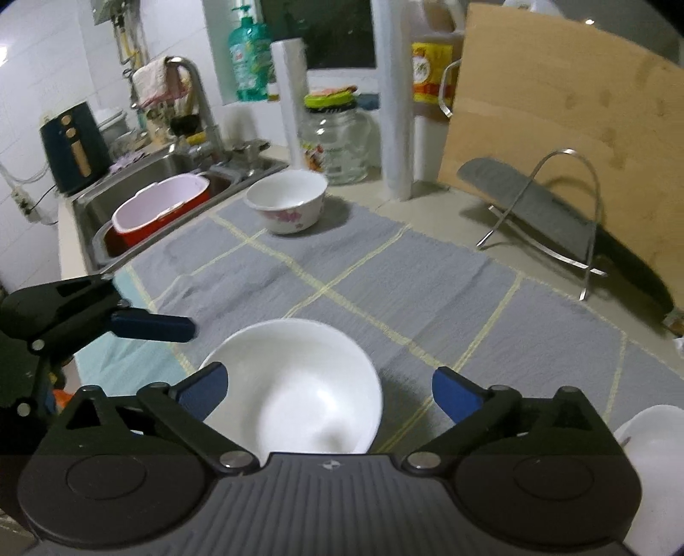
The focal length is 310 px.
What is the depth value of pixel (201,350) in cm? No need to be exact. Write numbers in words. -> twenty-nine centimetres
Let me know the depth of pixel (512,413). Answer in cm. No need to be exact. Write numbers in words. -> eight centimetres
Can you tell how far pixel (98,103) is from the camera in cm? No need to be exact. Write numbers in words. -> one hundred sixteen centimetres
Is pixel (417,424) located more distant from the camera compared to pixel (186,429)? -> yes
